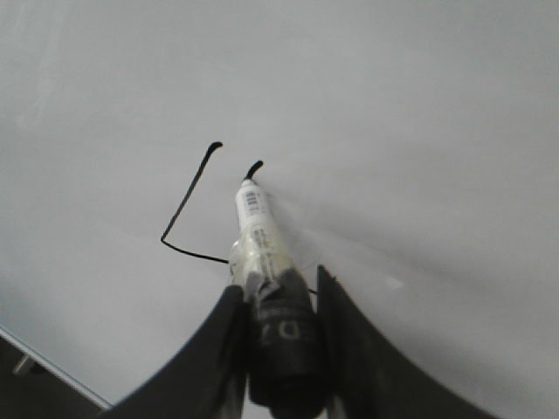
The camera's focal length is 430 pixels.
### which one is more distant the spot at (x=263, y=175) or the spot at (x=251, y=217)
spot at (x=263, y=175)

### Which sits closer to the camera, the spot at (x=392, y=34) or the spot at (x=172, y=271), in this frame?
spot at (x=392, y=34)

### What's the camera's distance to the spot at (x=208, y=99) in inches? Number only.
8.2

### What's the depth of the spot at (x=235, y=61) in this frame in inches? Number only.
7.5

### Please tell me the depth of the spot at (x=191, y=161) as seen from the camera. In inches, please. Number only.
9.3

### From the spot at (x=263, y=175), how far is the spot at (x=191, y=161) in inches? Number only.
1.8

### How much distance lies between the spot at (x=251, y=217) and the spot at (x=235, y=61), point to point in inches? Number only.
2.9

